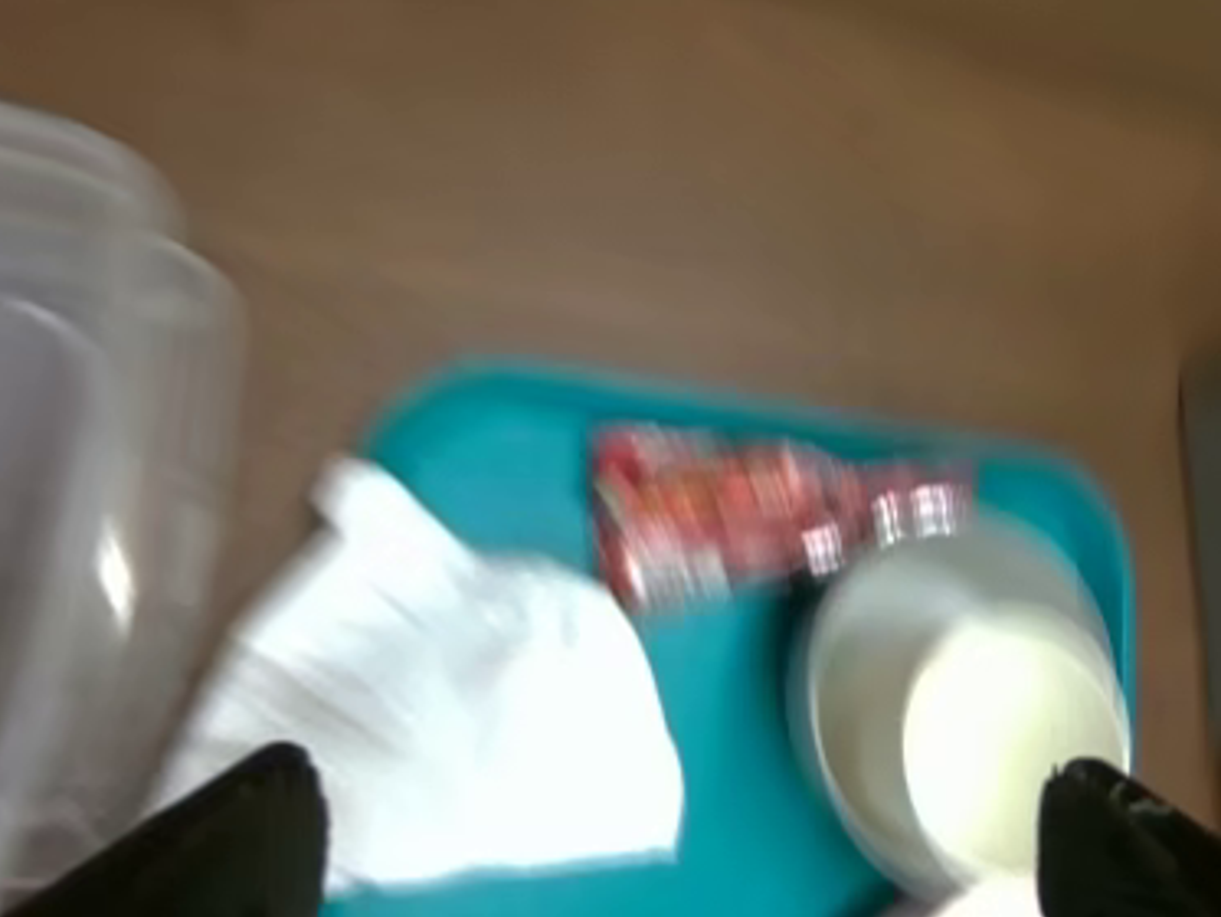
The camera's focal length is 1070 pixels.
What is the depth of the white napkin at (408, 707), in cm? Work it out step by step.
Actual size ~ 15.1 cm
Endpoints: (246, 621), (674, 848)
Size in pixels = sqrt((674 - 246)**2 + (848 - 621)**2) = 484 px
Depth = focal length * actual size / size in pixels = 1070 * 15.1 / 484 = 33.4 cm
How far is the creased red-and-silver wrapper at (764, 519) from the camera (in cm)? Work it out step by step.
Actual size ~ 13.6 cm
Endpoints: (597, 519), (964, 519)
Size in pixels = 964 - 597 = 367 px
Depth = focal length * actual size / size in pixels = 1070 * 13.6 / 367 = 39.7 cm
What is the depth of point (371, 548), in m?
0.319
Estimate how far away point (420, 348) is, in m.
0.355
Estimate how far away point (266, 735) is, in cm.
29.1
